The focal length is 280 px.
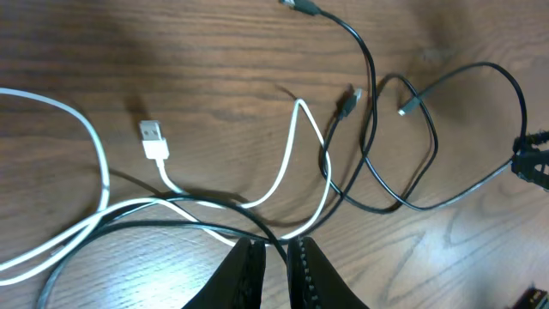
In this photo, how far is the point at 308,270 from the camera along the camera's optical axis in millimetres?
73

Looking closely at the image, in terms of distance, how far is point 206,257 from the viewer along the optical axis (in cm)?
21.7

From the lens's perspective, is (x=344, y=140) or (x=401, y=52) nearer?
(x=344, y=140)

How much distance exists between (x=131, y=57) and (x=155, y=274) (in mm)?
157

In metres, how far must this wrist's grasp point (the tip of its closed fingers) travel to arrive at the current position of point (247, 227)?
0.145

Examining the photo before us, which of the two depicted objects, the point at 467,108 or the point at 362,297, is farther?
the point at 467,108

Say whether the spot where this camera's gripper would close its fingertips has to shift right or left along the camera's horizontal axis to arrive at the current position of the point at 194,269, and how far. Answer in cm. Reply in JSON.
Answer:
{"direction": "left", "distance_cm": 6.2}

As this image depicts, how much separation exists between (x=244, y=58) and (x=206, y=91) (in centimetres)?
4.7

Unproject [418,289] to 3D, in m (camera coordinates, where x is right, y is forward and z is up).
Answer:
(0.174, 0.341, -0.167)

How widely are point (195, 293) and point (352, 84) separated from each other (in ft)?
0.834

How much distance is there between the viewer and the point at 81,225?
0.179m

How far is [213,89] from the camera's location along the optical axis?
0.230 m

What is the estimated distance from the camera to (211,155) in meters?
0.225

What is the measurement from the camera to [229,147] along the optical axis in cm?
23.3

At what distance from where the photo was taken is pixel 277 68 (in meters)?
0.262

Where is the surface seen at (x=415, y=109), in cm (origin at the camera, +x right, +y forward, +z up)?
(18.1, 36.2, 5.9)

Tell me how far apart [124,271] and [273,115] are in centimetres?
16.8

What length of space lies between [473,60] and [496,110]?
9.9 centimetres

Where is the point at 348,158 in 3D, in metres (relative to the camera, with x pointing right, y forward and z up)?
(0.077, 0.298, -0.004)

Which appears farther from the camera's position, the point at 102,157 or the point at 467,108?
the point at 467,108

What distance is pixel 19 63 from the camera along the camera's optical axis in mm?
170

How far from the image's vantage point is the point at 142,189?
19.9 cm

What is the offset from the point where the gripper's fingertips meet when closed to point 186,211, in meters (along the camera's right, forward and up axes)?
(-0.068, 0.118, -0.010)

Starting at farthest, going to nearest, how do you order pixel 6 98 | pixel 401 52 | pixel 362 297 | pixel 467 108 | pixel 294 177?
pixel 467 108
pixel 401 52
pixel 362 297
pixel 294 177
pixel 6 98

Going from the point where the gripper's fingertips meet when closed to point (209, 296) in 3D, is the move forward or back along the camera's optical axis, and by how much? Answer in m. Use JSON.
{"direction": "back", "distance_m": 0.036}

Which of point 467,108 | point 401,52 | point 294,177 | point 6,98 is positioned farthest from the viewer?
point 467,108

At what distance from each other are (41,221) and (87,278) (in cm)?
4.6
